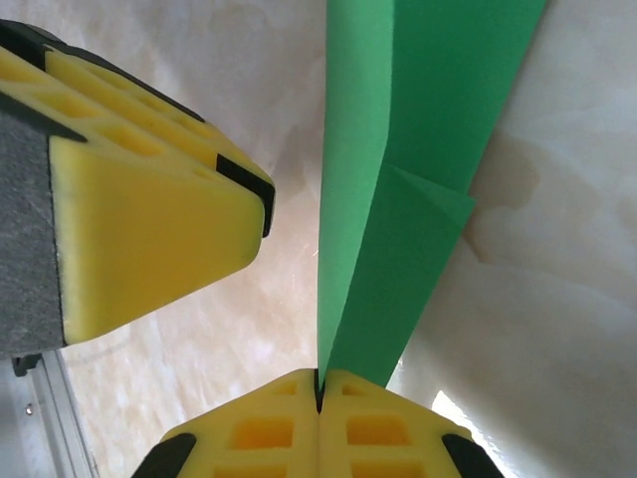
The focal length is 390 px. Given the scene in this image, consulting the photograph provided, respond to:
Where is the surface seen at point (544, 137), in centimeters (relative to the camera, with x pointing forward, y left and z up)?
(9.1, -5.3, 2.5)

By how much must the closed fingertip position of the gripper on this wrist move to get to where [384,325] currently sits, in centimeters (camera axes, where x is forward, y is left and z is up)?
(0.3, -1.6, 1.5)

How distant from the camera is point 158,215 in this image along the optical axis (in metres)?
0.067

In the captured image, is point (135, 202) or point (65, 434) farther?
point (65, 434)

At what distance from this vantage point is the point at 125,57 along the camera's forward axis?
0.717ft

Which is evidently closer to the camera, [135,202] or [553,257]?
[135,202]

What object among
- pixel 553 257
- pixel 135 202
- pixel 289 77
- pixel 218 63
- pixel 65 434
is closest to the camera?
pixel 135 202

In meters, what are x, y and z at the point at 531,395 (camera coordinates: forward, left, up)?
(0.093, -0.051, -0.036)

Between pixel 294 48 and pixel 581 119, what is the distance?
0.096 metres

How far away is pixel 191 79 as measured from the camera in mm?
179

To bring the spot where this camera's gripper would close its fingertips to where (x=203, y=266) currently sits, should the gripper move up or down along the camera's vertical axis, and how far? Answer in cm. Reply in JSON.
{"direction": "up", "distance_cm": 3.1}

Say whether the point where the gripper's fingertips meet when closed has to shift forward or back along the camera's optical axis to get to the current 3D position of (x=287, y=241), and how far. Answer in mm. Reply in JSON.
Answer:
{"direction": "forward", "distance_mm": 49}

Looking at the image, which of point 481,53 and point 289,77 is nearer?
point 481,53

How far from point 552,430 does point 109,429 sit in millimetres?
241

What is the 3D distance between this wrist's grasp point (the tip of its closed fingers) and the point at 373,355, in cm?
1.6

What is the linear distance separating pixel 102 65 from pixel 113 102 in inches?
0.91

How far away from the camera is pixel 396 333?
10.0 centimetres

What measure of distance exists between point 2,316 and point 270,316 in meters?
0.092

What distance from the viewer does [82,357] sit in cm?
26.0

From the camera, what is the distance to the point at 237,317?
16.0cm

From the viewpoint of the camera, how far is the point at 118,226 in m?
0.063

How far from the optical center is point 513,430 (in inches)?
3.76

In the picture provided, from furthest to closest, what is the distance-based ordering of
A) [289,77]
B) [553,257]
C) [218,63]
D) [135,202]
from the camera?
[218,63] → [289,77] → [553,257] → [135,202]

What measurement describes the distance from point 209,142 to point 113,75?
0.113ft

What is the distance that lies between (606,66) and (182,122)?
0.326 ft

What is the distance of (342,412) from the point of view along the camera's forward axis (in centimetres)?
7.1

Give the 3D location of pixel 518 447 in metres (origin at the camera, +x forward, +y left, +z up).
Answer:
(0.095, -0.049, -0.050)
